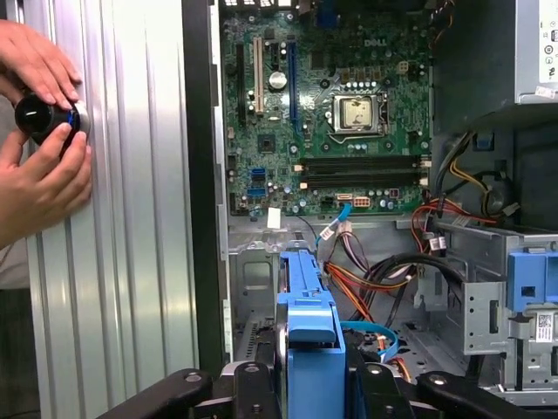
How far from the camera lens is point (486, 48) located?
30.6 centimetres

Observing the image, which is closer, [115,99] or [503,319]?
[503,319]

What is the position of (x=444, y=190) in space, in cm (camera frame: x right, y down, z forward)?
(20.5, -2.8, 42.5)

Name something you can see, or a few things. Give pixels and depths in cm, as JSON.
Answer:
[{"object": "disk", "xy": [309, 327], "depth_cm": 12.8}, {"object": "black knob", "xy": [39, 116], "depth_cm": 39.0}]

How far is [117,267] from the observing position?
1.482 ft

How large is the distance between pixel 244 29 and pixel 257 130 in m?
0.121

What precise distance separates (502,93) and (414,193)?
0.504ft

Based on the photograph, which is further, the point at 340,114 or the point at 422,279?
the point at 340,114

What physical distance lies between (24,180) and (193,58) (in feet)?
0.853

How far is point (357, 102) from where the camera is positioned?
40.6cm

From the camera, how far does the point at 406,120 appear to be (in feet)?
1.356

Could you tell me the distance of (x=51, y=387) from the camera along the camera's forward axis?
0.460 m

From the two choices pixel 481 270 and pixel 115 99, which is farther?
pixel 115 99

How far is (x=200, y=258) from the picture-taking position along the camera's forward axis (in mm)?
271

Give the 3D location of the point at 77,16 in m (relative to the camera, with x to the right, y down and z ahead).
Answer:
(-0.252, -0.247, 0.426)

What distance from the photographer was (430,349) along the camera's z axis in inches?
15.00

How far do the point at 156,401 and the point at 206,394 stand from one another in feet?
0.051

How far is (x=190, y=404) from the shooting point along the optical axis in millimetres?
100
